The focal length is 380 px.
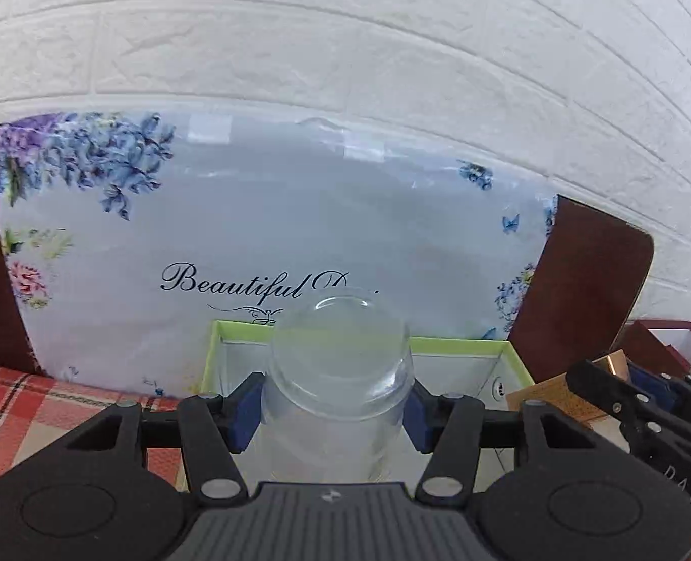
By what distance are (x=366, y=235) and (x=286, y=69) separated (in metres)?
0.138

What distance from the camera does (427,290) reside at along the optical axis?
315 millimetres

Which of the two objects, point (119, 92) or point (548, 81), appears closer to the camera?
point (119, 92)

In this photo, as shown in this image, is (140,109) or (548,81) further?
(548,81)

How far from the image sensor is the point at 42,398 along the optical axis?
10.42 inches

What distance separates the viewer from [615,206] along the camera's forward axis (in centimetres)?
34.0

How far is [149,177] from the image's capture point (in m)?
0.229

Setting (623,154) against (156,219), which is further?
(623,154)

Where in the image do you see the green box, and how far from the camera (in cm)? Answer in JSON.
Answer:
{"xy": [462, 350], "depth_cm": 34.5}

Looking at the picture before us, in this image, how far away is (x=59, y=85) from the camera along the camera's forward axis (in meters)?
0.197

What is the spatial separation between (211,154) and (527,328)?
0.343 metres

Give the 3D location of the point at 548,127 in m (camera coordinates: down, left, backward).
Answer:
(-0.139, -0.185, -0.285)

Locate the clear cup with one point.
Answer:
(338, 365)

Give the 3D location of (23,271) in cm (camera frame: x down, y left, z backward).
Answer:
(-1.0, 27.5, -23.3)

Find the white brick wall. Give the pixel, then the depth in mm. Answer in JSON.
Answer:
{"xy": [386, 48], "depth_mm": 238}

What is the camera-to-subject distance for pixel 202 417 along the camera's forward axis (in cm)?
8.7

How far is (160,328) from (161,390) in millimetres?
79

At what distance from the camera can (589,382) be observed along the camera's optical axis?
0.156 m

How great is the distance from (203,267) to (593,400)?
27.1 centimetres

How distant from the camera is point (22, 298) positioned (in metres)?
0.245
